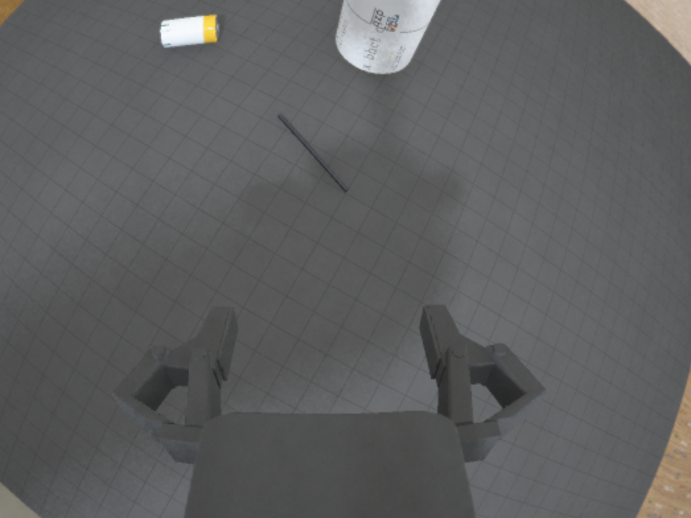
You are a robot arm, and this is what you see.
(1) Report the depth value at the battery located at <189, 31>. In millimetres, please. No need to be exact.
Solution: 275 mm
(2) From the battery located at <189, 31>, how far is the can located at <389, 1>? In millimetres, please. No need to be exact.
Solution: 174 mm
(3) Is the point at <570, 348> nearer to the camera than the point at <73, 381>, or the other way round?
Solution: the point at <73, 381>
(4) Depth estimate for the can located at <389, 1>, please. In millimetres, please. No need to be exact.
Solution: 231 mm
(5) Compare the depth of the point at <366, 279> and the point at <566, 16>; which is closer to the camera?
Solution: the point at <366, 279>
